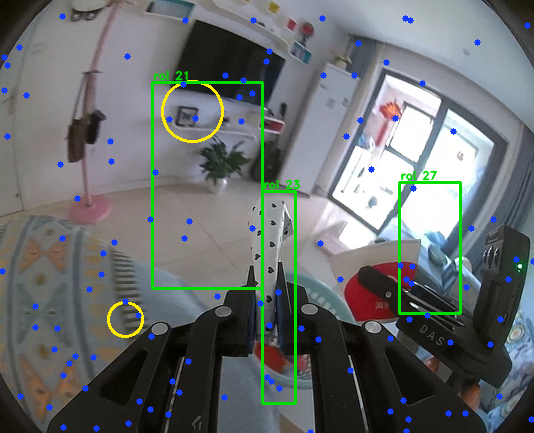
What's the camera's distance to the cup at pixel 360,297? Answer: 0.5 feet
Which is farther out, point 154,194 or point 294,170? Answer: Point 294,170
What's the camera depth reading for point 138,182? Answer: 5.1 feet
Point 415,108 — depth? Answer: 8.5 feet
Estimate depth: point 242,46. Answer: 4.3 feet
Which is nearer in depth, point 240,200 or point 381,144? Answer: Point 240,200
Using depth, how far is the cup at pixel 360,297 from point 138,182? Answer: 6.2 feet
